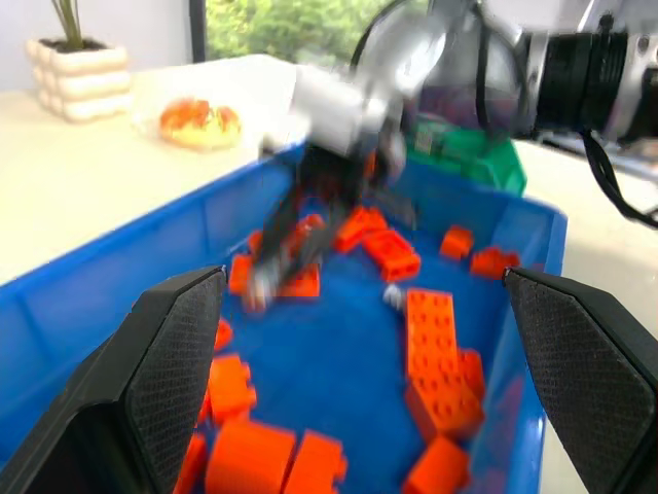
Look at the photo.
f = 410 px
**Find the real distance, not the image one, between the spot at (266, 401) and the spot at (448, 430). Measure in mm. Number only.**
95

**is the spot at (448, 430) more distant from the lens than the spot at (344, 362)**
no

**Could you estimate how much farther the spot at (266, 401) is from the camera than the spot at (511, 285)? Measure in mm. Number only.**
117

**Quick one: depth of the spot at (583, 413)? Measure in mm. Number only.**
71

